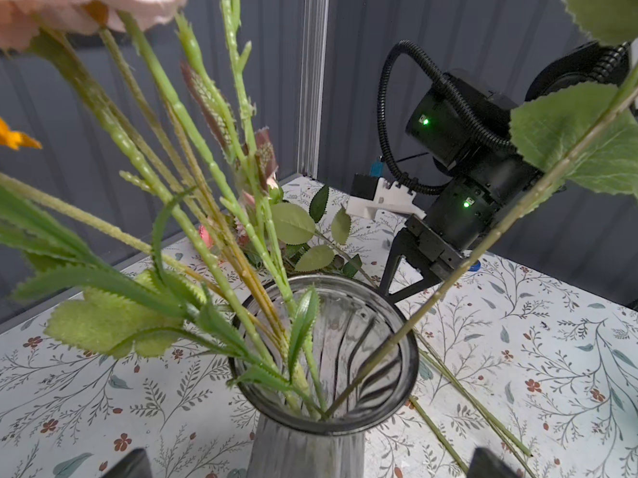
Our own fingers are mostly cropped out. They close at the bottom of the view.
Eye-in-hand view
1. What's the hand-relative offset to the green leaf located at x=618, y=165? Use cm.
right 13.0, then up 6.7, then forward 7.9
